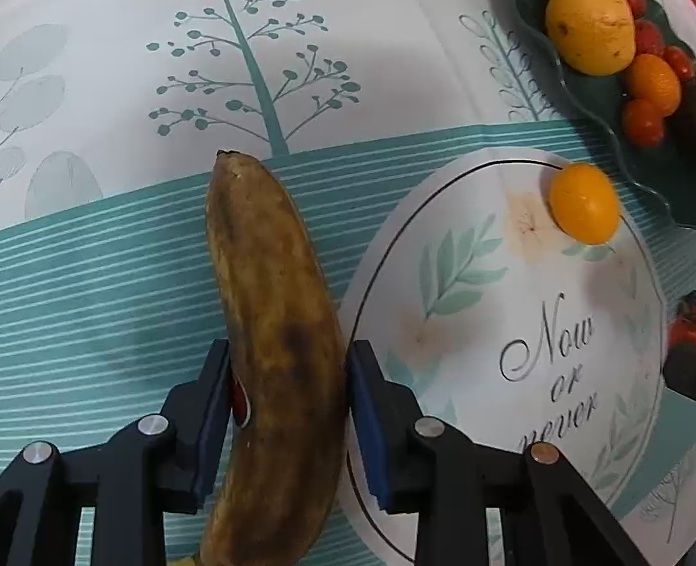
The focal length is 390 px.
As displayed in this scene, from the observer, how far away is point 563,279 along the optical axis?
15.9cm

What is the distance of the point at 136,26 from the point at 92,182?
0.078m

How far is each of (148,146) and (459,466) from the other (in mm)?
142

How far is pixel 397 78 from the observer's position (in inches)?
5.95

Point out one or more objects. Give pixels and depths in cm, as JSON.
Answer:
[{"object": "round printed mat", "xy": [511, 343], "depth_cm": 15.0}]

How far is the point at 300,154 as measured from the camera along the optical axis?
13.8cm

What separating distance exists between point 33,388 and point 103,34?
0.156 metres

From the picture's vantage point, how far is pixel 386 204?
14.4cm

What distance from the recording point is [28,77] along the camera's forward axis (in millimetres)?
115

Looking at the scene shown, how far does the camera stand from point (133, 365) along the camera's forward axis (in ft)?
0.388

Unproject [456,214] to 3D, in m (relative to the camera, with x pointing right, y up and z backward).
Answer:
(0.043, 0.026, -0.150)

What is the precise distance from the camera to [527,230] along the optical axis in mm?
157

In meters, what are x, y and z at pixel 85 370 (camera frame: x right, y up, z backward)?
(-0.091, -0.033, -0.114)

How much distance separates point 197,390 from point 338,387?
0.038m

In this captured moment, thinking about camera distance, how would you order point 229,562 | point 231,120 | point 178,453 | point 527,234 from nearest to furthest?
point 178,453 → point 229,562 → point 231,120 → point 527,234

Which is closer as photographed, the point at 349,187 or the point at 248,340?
the point at 248,340

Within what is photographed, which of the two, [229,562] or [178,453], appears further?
[229,562]

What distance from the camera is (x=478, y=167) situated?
154 millimetres
